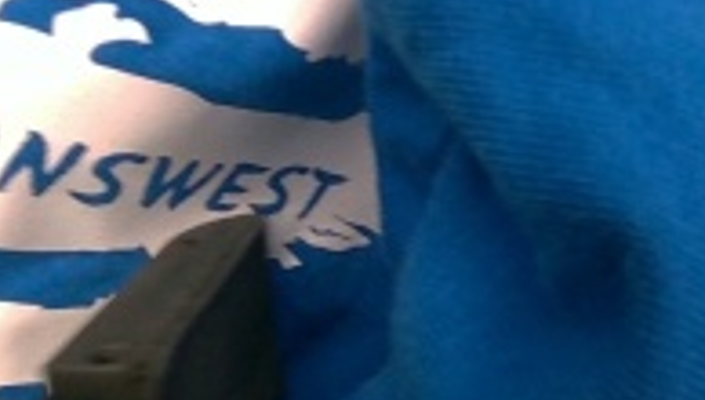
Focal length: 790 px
Give me the depth of pixel (x=216, y=5). Roughly is fine. Spell it out. Answer: nine centimetres
how far away is pixel (x=317, y=96) from the camera in this shot
Roughly is fine. Spell it out. Answer: nine centimetres
I want to know how far pixel (x=317, y=390) is from the camera. Roughly is fine. Spell it out. Answer: nine centimetres
If you measured from the camera, would pixel (x=521, y=390) or pixel (x=154, y=256) be closer? Answer: pixel (x=521, y=390)
Out of pixel (x=256, y=183) and pixel (x=456, y=67), which is closer in? Answer: pixel (x=456, y=67)
Between pixel (x=216, y=5) and pixel (x=256, y=183), what's the distance? Roughly is fine. Spell it out. Answer: two centimetres
What is the true 3D distance from pixel (x=154, y=256) to pixel (x=317, y=390)? Roughly is fine. Spell it out. Answer: two centimetres
